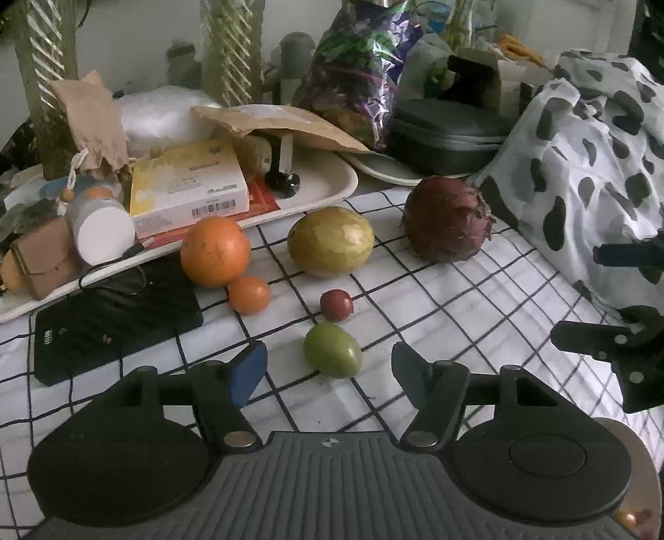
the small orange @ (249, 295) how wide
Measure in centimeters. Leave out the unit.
2.9
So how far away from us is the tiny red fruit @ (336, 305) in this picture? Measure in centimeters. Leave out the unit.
20.3
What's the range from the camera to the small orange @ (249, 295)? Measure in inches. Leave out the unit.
7.8
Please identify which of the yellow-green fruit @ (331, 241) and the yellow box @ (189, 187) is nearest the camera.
yellow-green fruit
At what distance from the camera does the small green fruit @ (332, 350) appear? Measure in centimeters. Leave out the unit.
17.2
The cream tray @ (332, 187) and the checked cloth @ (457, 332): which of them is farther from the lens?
cream tray
